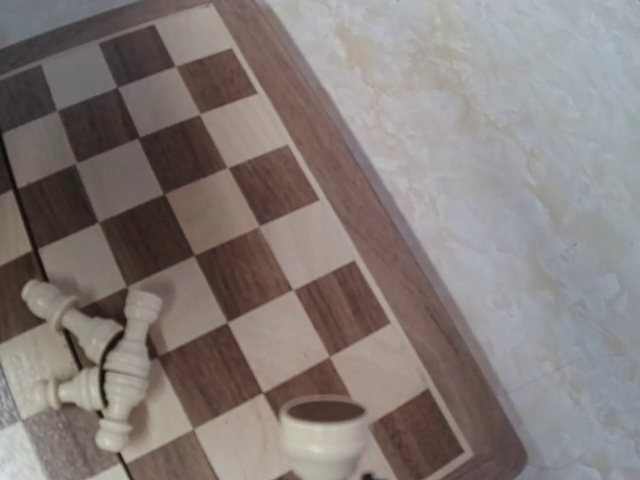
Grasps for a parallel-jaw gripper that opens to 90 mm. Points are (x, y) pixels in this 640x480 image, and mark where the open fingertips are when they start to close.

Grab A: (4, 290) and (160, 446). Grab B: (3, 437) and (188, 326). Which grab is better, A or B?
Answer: A

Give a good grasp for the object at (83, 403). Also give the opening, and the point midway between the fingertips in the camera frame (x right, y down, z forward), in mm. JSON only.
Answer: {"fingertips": [[53, 443], [129, 260]], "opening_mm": 75, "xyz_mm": [-85, 41, 181]}

